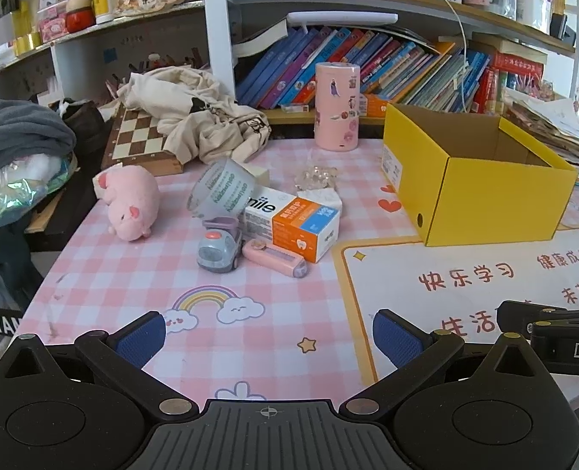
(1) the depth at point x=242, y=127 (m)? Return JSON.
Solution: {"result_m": 0.582}
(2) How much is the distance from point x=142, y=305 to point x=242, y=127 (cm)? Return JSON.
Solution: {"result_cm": 40.4}
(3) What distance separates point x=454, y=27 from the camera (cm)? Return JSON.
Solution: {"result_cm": 66.2}
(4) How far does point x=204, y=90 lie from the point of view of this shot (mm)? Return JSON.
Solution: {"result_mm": 518}
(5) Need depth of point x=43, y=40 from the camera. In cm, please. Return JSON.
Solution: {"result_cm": 48.8}
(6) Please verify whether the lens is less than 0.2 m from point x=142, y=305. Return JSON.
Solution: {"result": false}
